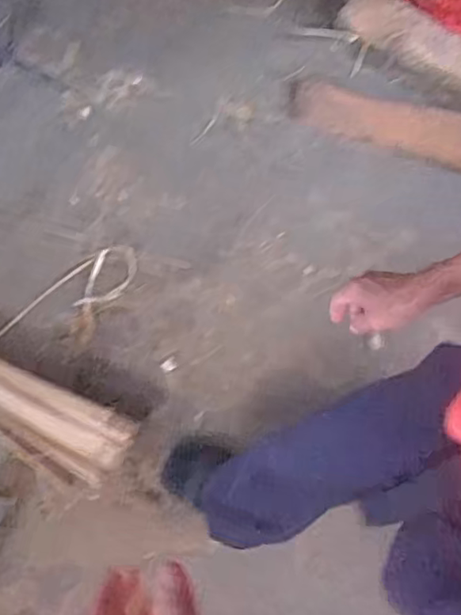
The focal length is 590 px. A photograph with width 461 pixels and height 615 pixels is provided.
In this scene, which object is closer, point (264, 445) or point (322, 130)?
point (264, 445)

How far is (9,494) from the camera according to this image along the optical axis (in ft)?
3.494

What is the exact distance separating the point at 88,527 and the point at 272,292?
540mm

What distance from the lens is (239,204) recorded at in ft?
4.047

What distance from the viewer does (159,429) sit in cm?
112.4

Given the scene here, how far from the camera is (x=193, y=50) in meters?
1.320

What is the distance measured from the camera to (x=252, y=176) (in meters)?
1.243

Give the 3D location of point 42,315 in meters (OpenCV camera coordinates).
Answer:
(-0.374, 0.011, 1.172)

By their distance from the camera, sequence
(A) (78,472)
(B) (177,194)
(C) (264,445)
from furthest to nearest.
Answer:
(B) (177,194) → (A) (78,472) → (C) (264,445)

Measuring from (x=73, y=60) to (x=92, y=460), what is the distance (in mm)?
869

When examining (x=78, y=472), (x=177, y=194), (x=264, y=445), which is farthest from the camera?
(x=177, y=194)

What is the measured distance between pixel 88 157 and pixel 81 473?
2.118 ft

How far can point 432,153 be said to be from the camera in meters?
1.280

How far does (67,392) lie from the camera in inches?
42.82

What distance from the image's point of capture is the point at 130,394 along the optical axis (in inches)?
44.30

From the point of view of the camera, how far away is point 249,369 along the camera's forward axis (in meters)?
1.162

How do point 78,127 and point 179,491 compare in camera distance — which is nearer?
point 179,491

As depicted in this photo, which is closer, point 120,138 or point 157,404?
point 157,404

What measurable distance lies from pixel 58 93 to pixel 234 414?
0.801m

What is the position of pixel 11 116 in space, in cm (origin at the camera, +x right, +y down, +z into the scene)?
(-49.1, -42.8, 125.6)

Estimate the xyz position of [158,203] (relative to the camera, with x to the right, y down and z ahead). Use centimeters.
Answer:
(-15.2, -22.4, 122.2)

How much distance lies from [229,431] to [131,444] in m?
0.182

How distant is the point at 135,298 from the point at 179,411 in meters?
0.232
